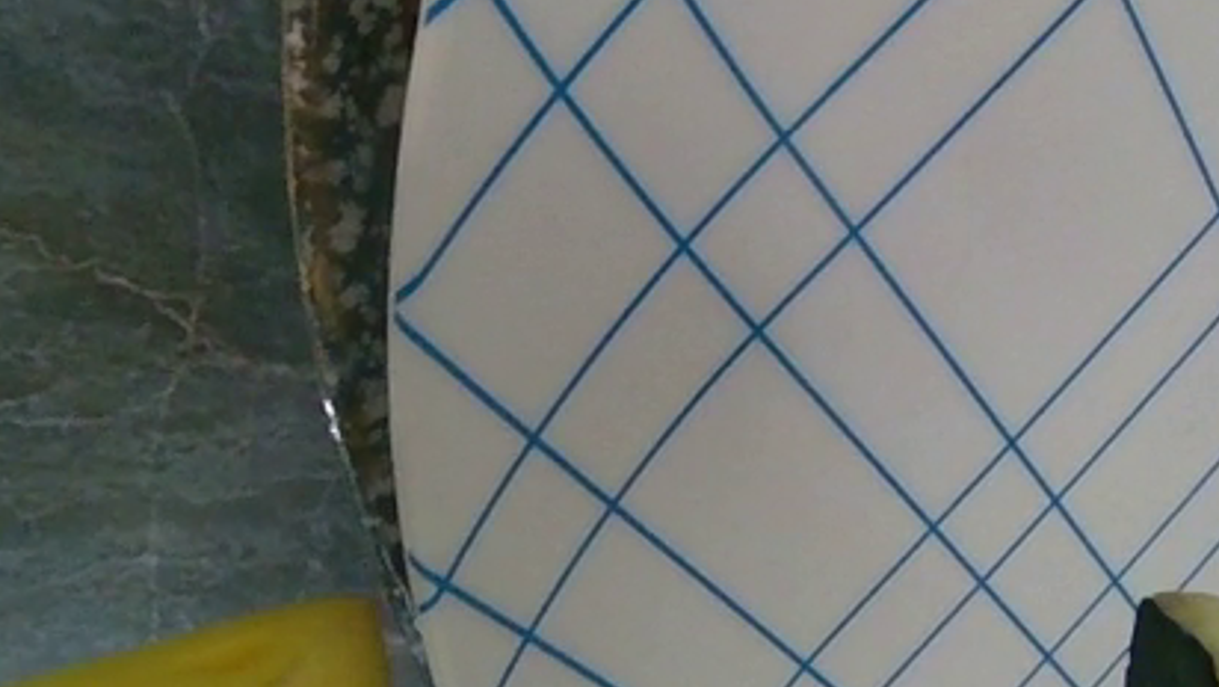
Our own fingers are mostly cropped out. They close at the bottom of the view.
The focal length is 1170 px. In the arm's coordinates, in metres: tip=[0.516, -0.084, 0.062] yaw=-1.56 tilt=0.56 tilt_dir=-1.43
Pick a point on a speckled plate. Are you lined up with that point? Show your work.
Speckled plate: pixel (356, 48)
Spot straight below the gripper: (628, 514)
Offset right in the image ≈ -0.019 m
Offset up in the image ≈ 0.048 m
Image right, in the arm's axes = (cos(yaw), sin(yaw)) = (cos(-1.56), sin(-1.56)) = (0.011, -1.000)
Image up, in the arm's axes = (-sin(yaw), cos(yaw)) = (1.000, 0.011)
Move = offset right * image right + offset up * image up = -0.019 * (0.011, -1.000) + 0.048 * (1.000, 0.011) = (0.048, 0.020) m
Goal = tip + move = (0.516, -0.084) + (0.048, 0.020) = (0.564, -0.064) m
Distance to move = sqrt(0.048^2 + 0.020^2) = 0.052 m
Lined up (within 0.02 m)? 0.052 >= 0.02, so no
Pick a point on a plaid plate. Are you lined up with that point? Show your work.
Plaid plate: pixel (992, 108)
Spot straight below the gripper: (628, 514)
Offset right in the image ≈ 0.045 m
Offset up in the image ≈ 0.033 m
Image right, in the arm's axes = (cos(yaw), sin(yaw)) = (cos(-1.56), sin(-1.56)) = (0.011, -1.000)
Image up, in the arm's axes = (-sin(yaw), cos(yaw)) = (1.000, 0.011)
Move = offset right * image right + offset up * image up = 0.045 * (0.011, -1.000) + 0.033 * (1.000, 0.011) = (0.033, -0.045) m
Goal = tip + move = (0.516, -0.084) + (0.033, -0.045) = (0.549, -0.129) m
Distance to move = sqrt(0.033^2 + (-0.045)^2) = 0.056 m
Lined up (within 0.02 m)? 0.056 >= 0.02, so no
